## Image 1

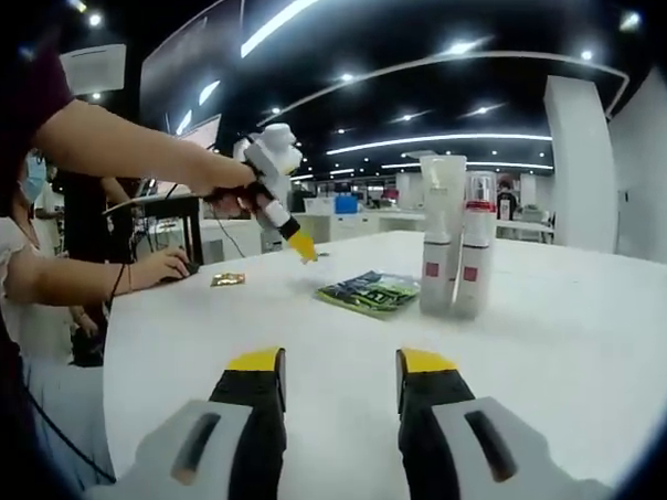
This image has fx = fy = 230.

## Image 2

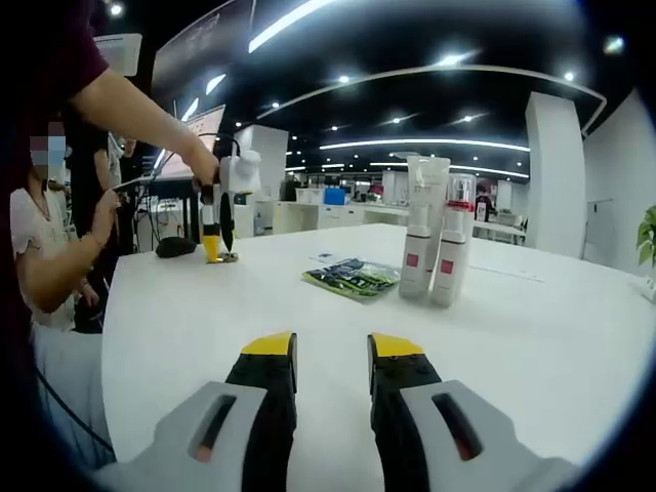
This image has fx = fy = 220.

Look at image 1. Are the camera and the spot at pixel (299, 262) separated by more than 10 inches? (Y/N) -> Y
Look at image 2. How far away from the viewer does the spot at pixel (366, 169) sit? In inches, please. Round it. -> Its depth is about 205 inches.
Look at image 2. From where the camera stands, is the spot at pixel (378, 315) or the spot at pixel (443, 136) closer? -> The spot at pixel (378, 315) is in front.
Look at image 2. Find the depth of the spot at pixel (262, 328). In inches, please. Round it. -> I'd say 7 inches.
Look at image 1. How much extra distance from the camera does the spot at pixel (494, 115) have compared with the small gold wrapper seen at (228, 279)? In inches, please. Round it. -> The spot at pixel (494, 115) sits 98 inches further back.
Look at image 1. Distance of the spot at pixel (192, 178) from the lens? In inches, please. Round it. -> Around 10 inches.
